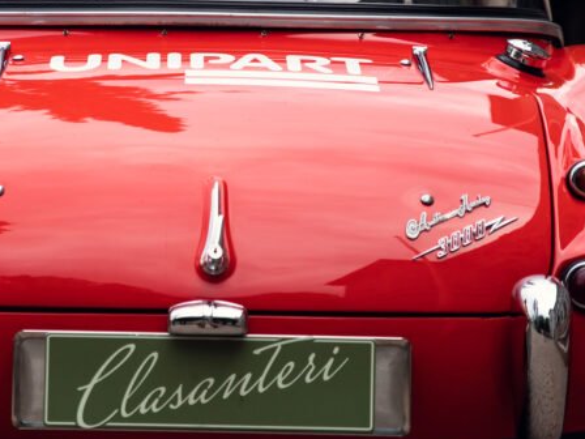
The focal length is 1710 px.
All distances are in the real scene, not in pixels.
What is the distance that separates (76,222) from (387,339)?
63cm

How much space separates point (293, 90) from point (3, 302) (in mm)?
801

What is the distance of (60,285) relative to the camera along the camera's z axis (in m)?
3.23

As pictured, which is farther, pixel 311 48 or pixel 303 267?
pixel 311 48

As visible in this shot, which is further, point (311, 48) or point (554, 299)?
point (311, 48)

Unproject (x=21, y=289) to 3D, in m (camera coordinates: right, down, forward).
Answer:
(-0.51, 0.13, 3.23)

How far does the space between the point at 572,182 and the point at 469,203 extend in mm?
241

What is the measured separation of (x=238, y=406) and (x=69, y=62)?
0.94 metres

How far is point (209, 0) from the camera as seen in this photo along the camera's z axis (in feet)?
13.3

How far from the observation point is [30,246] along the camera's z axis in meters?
3.26

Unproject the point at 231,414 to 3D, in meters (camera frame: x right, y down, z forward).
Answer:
(-0.11, 0.37, 3.24)

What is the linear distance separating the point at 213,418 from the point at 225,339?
155 mm

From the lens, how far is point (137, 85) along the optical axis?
3616mm

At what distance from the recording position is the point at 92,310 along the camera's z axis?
322 cm

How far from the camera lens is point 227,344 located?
3.22 metres

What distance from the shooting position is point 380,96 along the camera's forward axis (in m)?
3.63

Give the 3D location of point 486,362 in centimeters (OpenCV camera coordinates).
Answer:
(37, 27, 329)

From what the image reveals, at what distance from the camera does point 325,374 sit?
10.6 feet

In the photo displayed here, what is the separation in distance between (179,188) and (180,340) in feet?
1.02

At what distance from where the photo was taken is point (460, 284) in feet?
10.8
